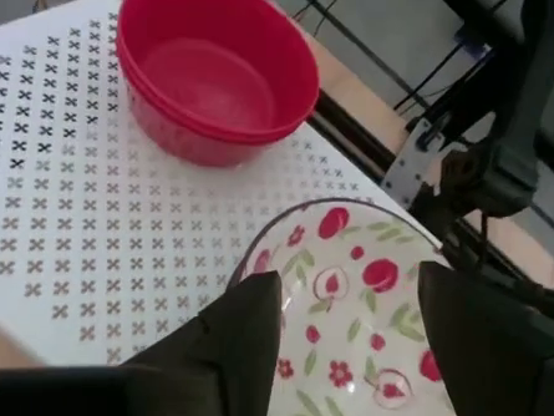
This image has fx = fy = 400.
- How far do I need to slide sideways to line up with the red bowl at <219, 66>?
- With respect to the gripper tips, the lateral displacement of the red bowl is 0.075 meters left.
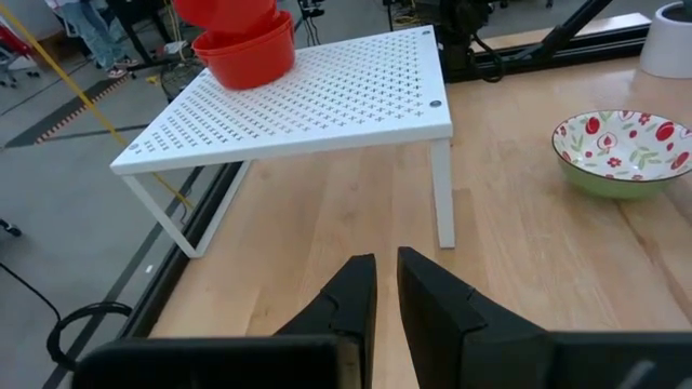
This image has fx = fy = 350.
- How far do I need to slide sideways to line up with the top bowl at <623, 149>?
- With respect to the gripper tips, the lateral displacement of the top bowl at <623, 149> is 0.295 meters right.
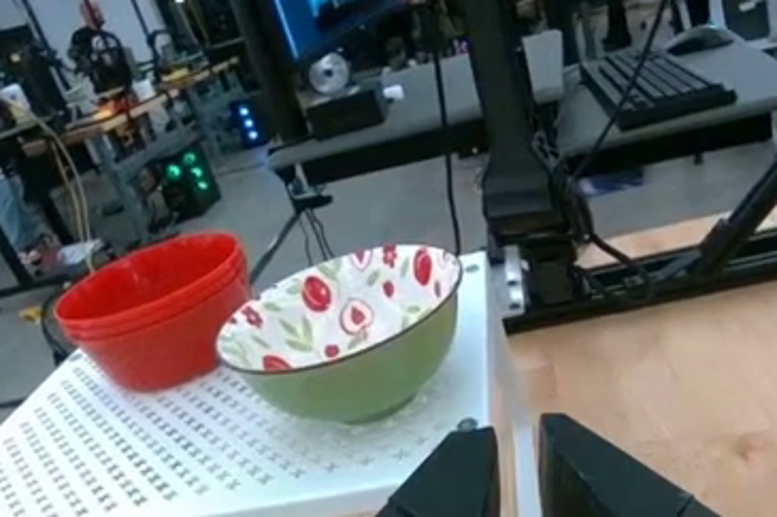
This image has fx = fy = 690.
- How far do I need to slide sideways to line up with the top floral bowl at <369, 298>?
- With respect to the gripper tips, the lateral displacement of the top floral bowl is 0.053 meters left.
